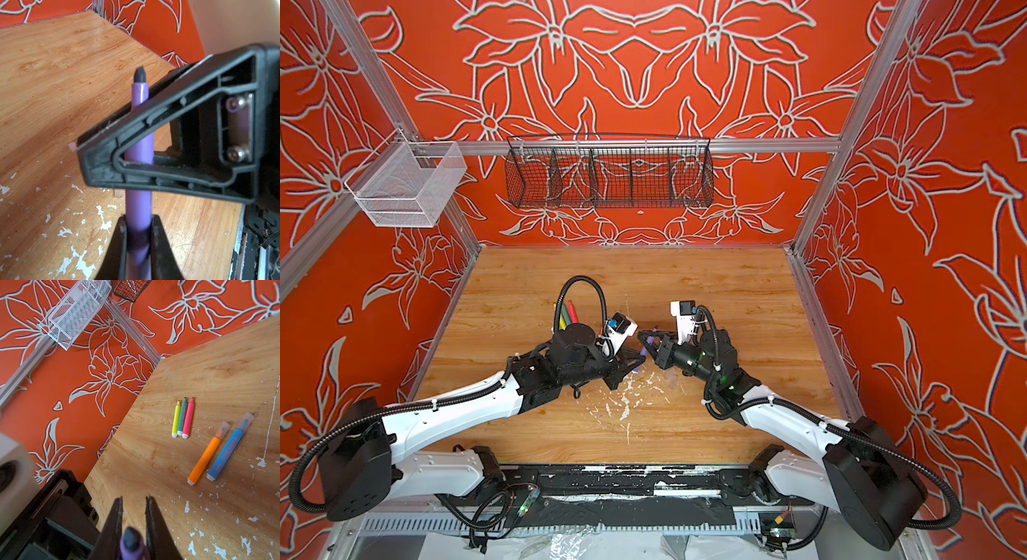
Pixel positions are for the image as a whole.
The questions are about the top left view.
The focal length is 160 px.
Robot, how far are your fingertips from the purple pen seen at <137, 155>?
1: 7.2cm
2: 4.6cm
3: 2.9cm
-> 2
